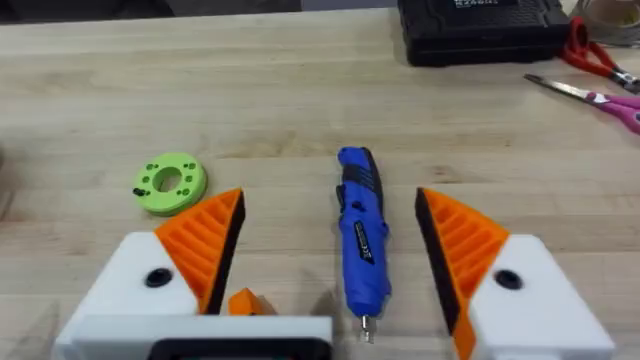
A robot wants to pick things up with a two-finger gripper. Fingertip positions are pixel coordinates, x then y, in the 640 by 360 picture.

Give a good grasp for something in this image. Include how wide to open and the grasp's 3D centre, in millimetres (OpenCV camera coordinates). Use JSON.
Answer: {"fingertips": [[330, 228], [395, 225]], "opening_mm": 77, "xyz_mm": [45, 61, 430]}

